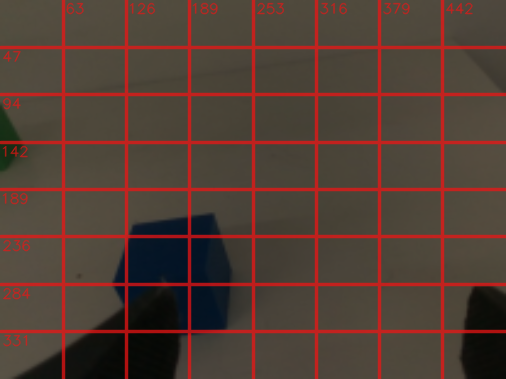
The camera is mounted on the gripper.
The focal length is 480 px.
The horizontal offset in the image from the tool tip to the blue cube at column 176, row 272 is 7 centimetres left.
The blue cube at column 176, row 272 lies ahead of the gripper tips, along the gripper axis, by 12 centimetres.
